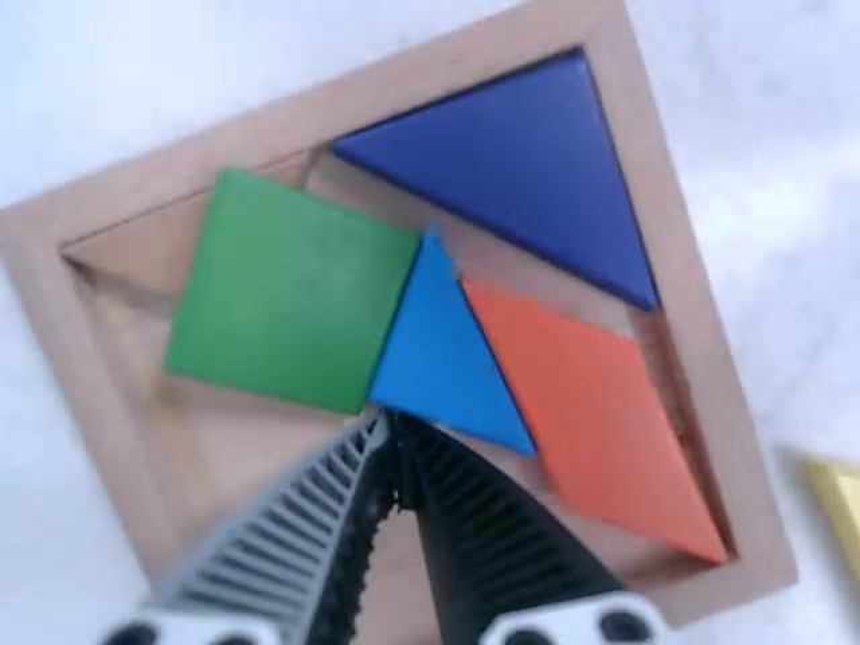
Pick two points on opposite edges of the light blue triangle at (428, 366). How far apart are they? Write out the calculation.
Physical span ≈ 2.4 cm
Opposite edges: (368, 394), (485, 340)
Apparent span = sqrt((485 - 368)^2 + (394 - 340)^2) = 129 px
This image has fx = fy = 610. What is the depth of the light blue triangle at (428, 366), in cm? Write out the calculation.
Distance from the camera = focal length * physical span / apparent span = 610 * 2.4 / 129 = 11.3 cm
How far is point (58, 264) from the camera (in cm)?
11.0
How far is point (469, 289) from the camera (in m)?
0.113
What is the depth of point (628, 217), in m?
0.111
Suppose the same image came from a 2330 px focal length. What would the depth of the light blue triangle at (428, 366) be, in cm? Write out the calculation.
Distance from the camera = focal length * physical span / apparent span = 2330 * 2.4 / 129 = 43.3 cm
